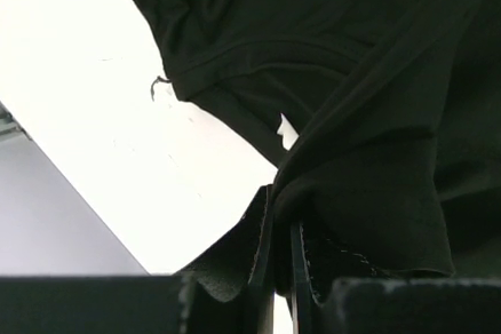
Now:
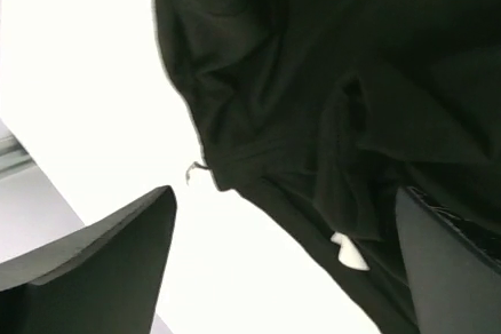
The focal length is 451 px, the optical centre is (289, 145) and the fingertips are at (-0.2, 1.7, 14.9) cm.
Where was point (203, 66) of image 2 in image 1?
out of view
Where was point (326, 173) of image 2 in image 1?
[269, 71]
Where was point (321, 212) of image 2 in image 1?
[269, 109]
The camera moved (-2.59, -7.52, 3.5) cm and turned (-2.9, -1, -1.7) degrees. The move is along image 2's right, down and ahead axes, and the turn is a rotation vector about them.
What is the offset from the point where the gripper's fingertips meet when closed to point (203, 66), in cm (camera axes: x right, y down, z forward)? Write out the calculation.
Same point in image 1: out of view, so can't triangulate
Estimated depth ≈ 22.9 cm
Right of the camera = (x - centre x) · depth / focal length = (203 - 289) · 22.9 / 451 = -4.4 cm
Down from the camera = (y - centre y) · depth / focal length = (66 - 145) · 22.9 / 451 = -4.0 cm
From the fingertips = (right, down, depth) - fingertips = (-4.4, -4.0, 22.9) - (-0.2, 1.7, 14.9) = (-4.2, -5.7, 8.0) cm
Is that point where the fingertips would close? no
